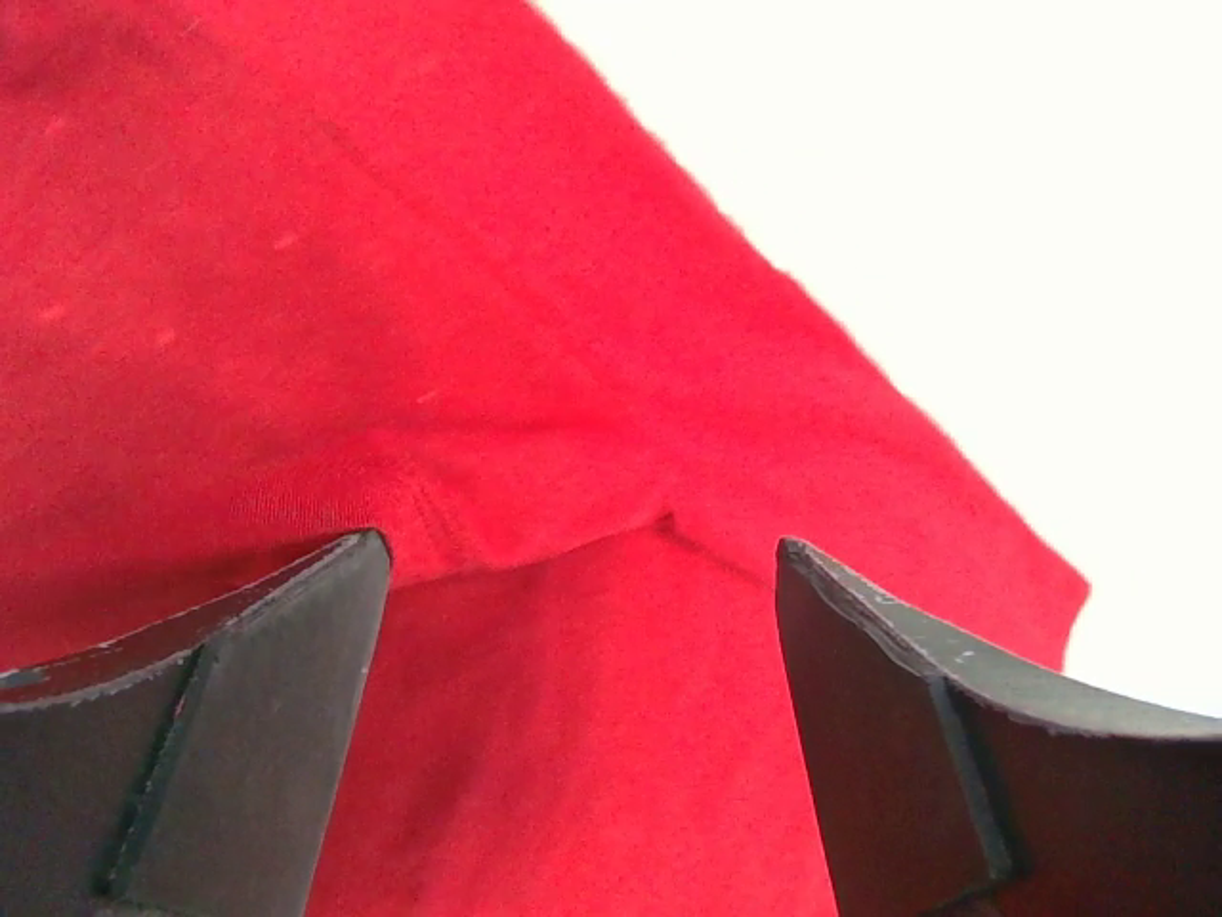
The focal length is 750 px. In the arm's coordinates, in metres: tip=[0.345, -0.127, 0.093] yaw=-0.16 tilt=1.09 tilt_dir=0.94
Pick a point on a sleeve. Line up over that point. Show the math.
Sleeve: pixel (554, 545)
Where the gripper would land: (414, 532)
Gap right in the image ≈ 0.045 m
Gap up in the image ≈ -0.005 m
Image right, in the arm's axes = (cos(yaw), sin(yaw)) = (cos(-0.16), sin(-0.16)) = (0.987, -0.159)
Image up, in the arm's axes = (-sin(yaw), cos(yaw)) = (0.159, 0.987)
Move = gap right × image right + gap up × image up = 0.045 × (0.987, -0.159) + (-0.005) × (0.159, 0.987) = (0.044, -0.012) m
Goal = tip + move = (0.345, -0.127) + (0.044, -0.012) = (0.389, -0.139) m
Distance to move = √(0.044² + (-0.012)²) = 0.046 m
Lined up already (within 0.02 m)? 0.046 ≥ 0.02, so no
